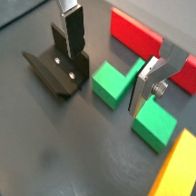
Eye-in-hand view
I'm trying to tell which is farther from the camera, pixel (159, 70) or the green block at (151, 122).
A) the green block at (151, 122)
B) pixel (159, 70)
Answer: A)
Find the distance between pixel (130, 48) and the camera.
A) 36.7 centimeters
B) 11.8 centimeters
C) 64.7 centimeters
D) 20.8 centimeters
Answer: A)
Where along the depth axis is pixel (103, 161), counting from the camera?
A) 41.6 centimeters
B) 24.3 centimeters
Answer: B)
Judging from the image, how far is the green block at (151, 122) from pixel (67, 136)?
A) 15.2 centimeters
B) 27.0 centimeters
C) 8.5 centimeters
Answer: A)
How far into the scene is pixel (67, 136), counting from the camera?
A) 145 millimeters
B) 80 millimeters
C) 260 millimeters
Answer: C)
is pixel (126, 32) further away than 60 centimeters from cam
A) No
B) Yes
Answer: A)
